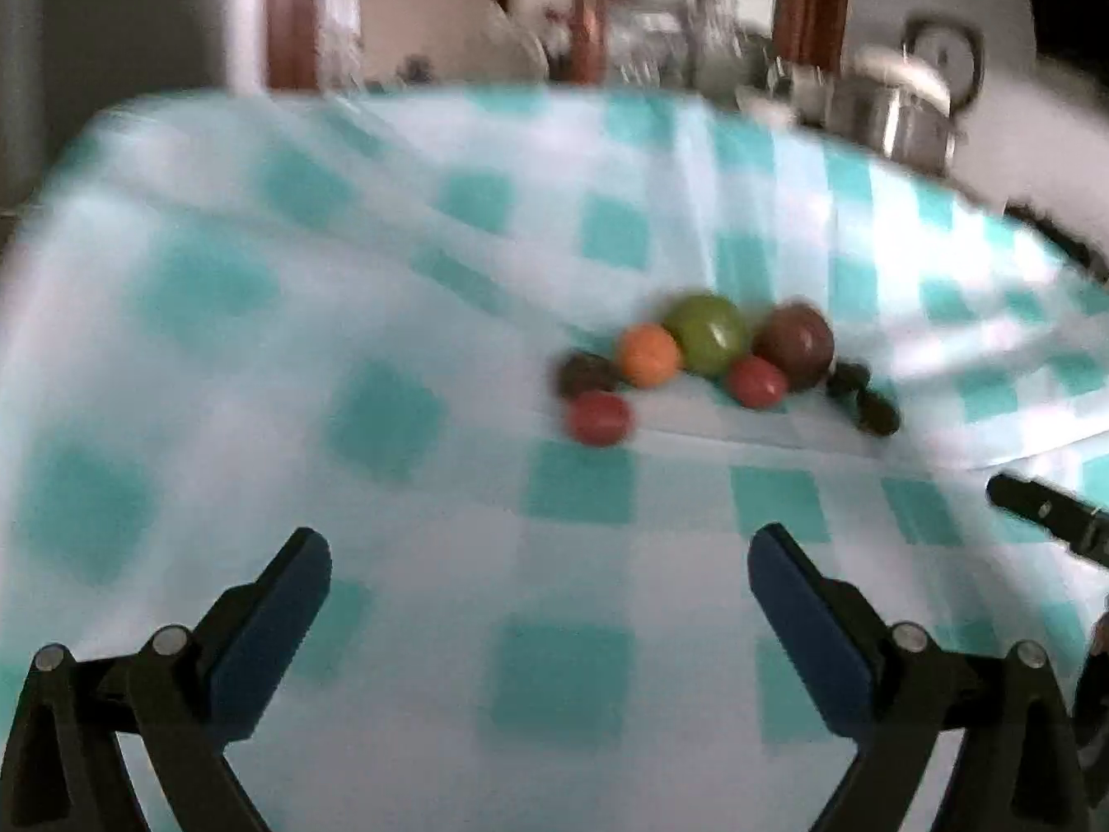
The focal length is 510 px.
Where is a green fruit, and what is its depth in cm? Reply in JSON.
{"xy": [701, 333], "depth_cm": 31.5}
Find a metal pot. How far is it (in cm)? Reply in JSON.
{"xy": [893, 103], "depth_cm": 70.6}
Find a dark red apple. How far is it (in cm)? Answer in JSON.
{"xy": [794, 342], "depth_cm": 30.5}
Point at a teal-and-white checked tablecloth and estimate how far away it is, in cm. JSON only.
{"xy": [411, 309], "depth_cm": 29.4}
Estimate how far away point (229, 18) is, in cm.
74.3
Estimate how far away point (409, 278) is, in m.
0.30
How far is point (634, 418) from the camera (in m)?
0.30
